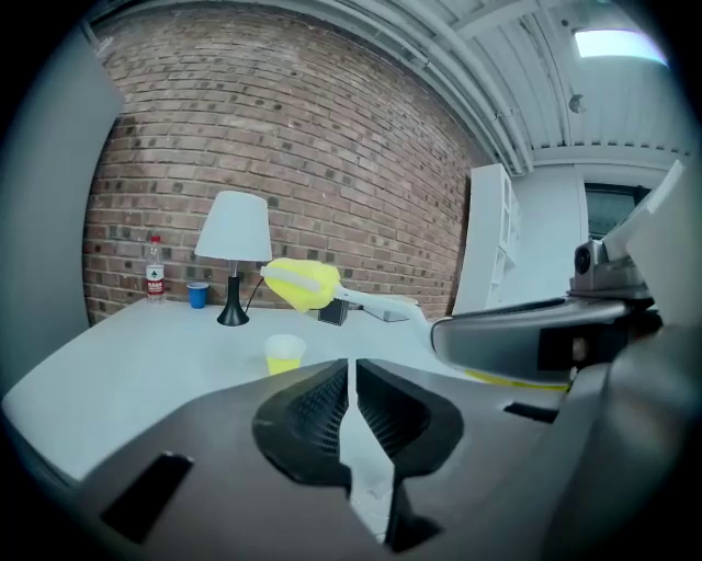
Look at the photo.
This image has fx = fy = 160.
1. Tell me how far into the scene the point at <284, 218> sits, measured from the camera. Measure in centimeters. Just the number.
57.9
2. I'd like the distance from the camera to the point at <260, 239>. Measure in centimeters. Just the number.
38.8
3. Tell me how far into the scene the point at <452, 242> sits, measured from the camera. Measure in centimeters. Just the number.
114.1
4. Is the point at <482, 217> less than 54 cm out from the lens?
nope
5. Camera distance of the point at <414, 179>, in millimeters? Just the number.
855
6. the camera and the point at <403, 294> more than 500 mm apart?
yep
